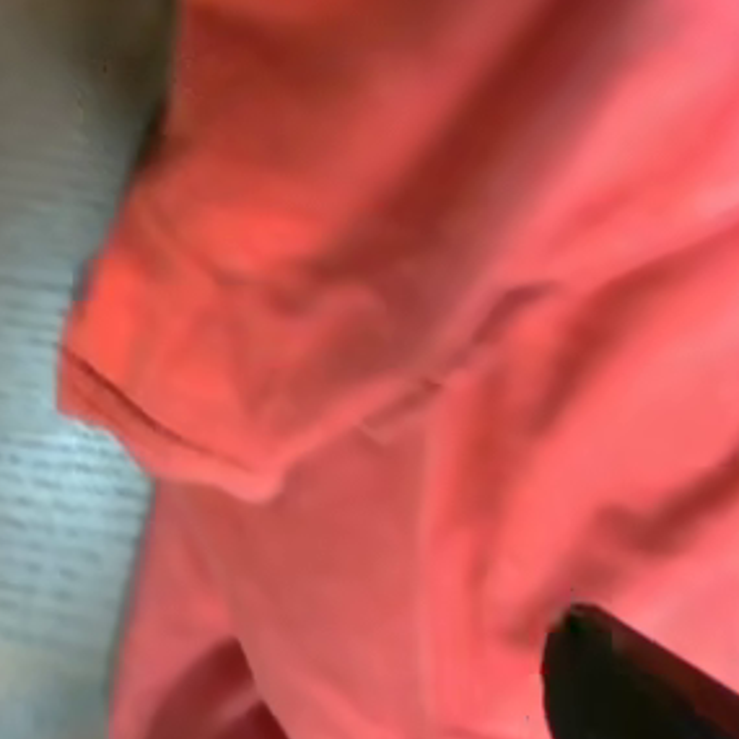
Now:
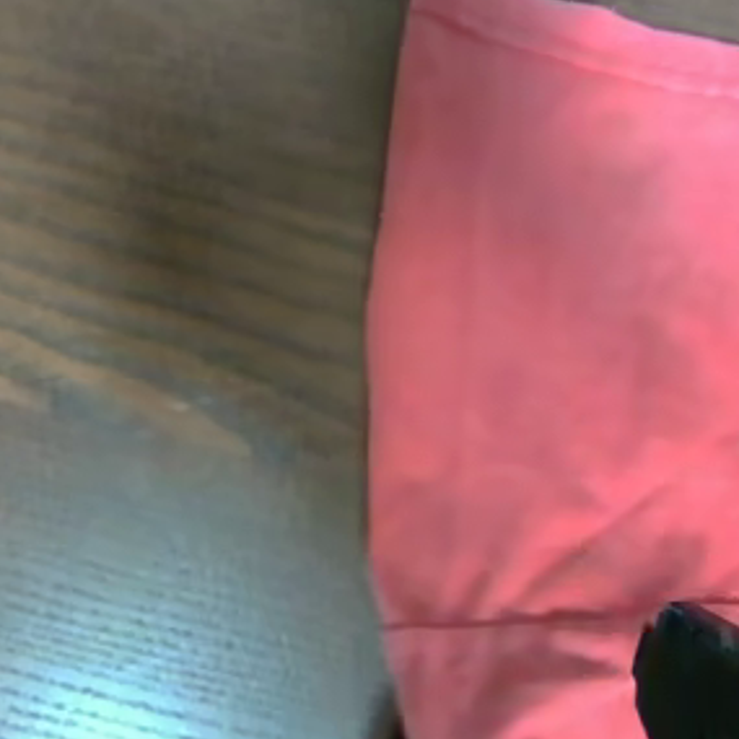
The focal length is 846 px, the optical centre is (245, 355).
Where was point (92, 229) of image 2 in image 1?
out of view
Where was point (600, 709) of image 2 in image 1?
[529, 244]
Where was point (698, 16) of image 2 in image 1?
out of view
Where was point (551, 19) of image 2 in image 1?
out of view
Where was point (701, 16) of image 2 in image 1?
out of view
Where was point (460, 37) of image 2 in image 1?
out of view
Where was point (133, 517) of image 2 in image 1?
out of view
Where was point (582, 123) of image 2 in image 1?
out of view
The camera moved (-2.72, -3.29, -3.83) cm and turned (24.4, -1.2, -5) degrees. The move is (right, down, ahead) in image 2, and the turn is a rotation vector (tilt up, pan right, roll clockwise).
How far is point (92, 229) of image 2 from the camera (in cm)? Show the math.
Same point in image 1: out of view, so can't triangulate
Estimated depth ≈ 24.7 cm
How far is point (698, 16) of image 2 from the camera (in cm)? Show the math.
Same point in image 1: out of view, so can't triangulate
Estimated depth ≈ 25.5 cm
